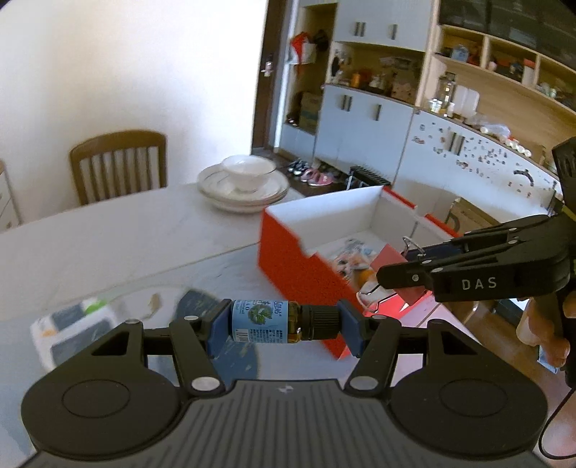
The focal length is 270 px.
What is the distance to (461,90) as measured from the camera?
5.002 feet

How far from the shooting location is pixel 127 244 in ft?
1.429

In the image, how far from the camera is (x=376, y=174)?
217.6cm

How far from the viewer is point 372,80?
85.30 inches

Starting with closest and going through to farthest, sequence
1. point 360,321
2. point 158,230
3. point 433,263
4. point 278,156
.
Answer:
1. point 360,321
2. point 433,263
3. point 158,230
4. point 278,156

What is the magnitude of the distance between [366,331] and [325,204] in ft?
1.208

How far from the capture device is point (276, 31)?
7.933 ft

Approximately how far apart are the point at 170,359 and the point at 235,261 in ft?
0.669

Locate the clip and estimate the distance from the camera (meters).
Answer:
(388,257), 0.195 meters

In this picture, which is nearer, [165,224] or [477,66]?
[165,224]

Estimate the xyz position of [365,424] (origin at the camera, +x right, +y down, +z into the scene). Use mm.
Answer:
(17, 38, 44)

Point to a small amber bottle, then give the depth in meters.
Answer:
(277, 320), 0.126 meters

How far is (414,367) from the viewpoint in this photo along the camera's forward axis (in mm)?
311

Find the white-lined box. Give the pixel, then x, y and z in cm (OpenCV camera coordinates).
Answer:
[288, 252], at (0.4, 1.6, 35.3)

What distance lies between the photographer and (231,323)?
12.6 cm

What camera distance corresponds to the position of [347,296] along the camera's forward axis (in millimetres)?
274

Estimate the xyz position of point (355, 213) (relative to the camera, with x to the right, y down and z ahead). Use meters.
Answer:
(0.136, -0.053, 0.515)

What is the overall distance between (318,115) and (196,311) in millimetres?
2612

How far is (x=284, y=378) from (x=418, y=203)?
1.968 meters

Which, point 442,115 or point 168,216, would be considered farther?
point 442,115
